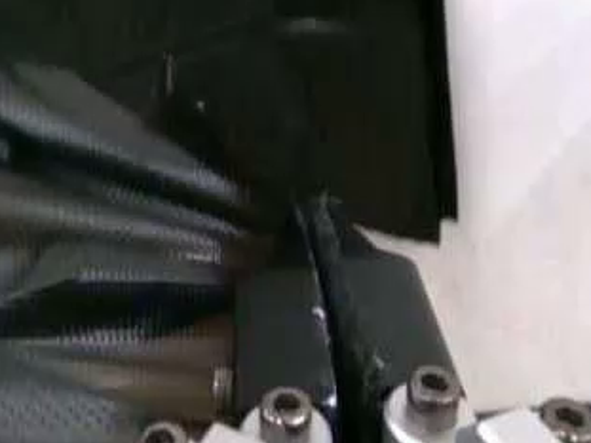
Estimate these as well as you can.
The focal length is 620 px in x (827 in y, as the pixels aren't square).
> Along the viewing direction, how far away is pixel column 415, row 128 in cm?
37.7
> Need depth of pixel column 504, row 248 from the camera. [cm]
45.2
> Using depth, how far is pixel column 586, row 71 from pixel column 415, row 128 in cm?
11.3
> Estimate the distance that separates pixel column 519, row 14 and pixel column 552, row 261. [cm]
14.2
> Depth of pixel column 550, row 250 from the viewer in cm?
44.9
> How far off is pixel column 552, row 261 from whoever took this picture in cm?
45.3
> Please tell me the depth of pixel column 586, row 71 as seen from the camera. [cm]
39.5
